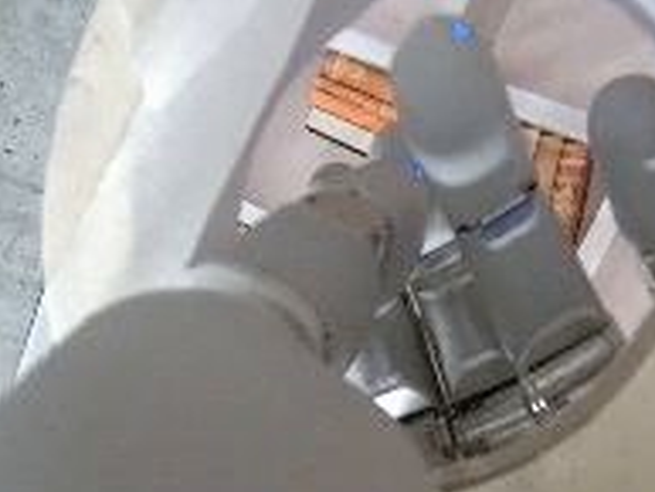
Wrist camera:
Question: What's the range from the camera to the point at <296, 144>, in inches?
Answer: 27 inches.

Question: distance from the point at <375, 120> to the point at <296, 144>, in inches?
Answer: 3 inches.

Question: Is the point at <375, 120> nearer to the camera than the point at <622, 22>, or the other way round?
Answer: The point at <622, 22>.

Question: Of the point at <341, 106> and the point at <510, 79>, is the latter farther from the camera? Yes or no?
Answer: No.

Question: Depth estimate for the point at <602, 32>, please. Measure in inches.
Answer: 21 inches.

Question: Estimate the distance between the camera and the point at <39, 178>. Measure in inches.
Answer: 40 inches.

